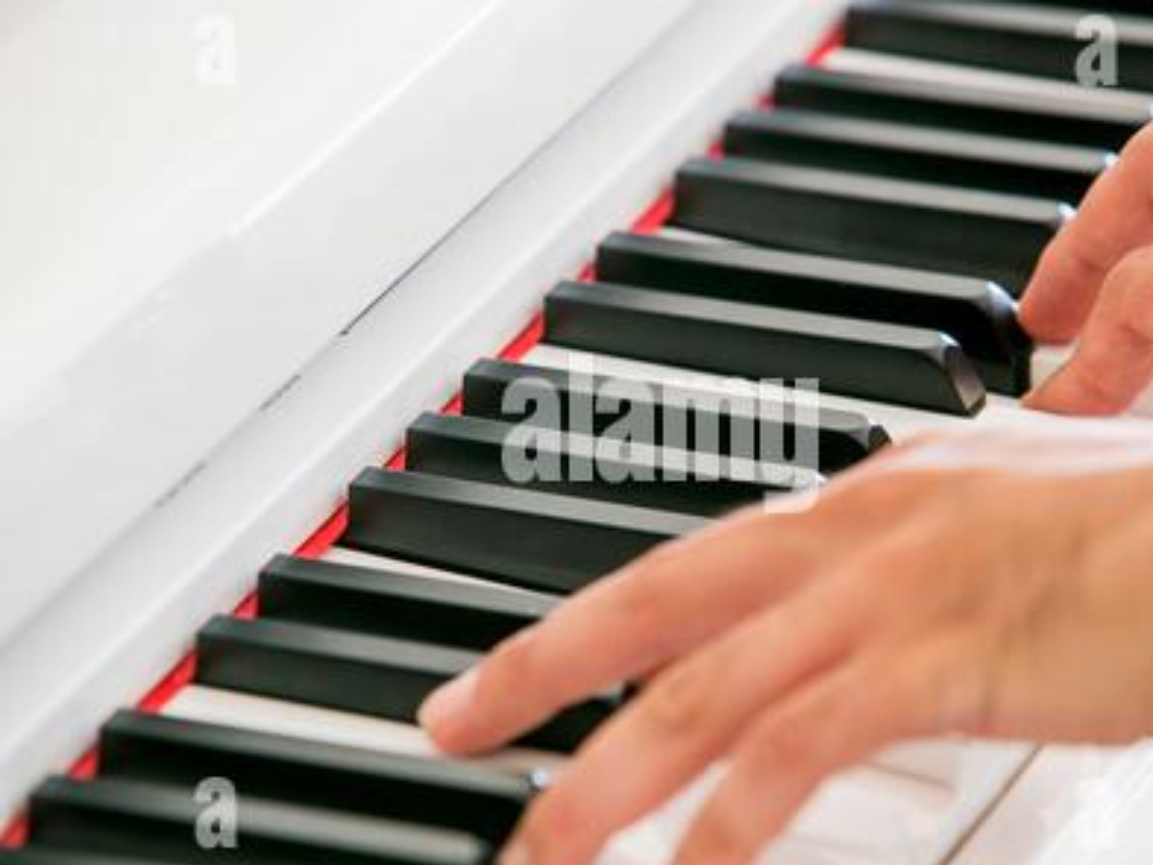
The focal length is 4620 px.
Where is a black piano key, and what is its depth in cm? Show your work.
Location: (253, 831)
Edges: (30, 813), (488, 860)
Size in the image = √((488 - 30)² + (860 - 813)²) = 460 px
True size ≈ 8.1 cm
Depth = focal length · true size / size in the image = 4620 · 8.1 / 460 = 81.4 cm
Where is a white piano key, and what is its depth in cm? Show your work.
Location: (820, 834)
Edges: (162, 711), (949, 845)
Size in the image = √((949 - 162)² + (845 - 711)²) = 798 px
True size ≈ 14.2 cm
Depth = focal length · true size / size in the image = 4620 · 14.2 / 798 = 82.2 cm
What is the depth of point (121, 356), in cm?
85.9
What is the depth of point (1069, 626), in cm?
76.9
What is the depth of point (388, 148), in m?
0.94
